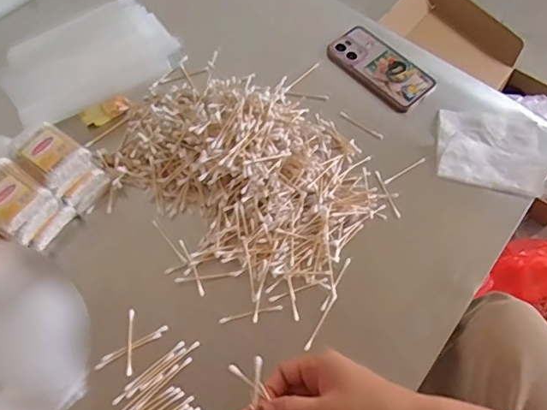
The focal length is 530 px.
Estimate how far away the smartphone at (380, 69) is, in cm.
79.6
